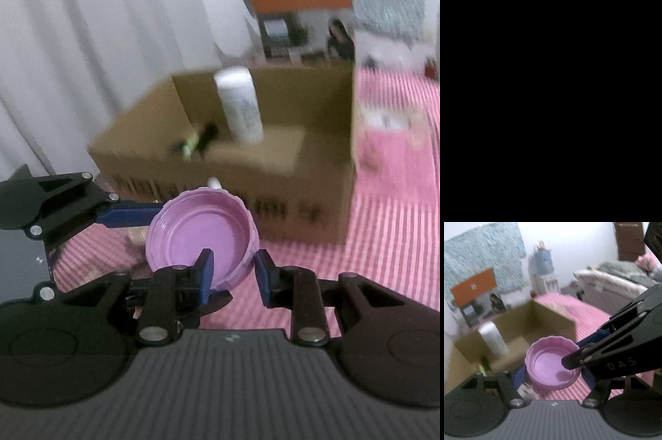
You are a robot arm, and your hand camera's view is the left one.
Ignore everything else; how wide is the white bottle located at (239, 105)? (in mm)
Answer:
52 millimeters
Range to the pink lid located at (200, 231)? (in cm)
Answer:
16.1 centimeters
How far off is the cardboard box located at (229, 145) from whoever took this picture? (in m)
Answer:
0.444 meters
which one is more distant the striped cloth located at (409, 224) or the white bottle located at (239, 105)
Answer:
the white bottle
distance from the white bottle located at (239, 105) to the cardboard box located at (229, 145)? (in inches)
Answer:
3.4 inches
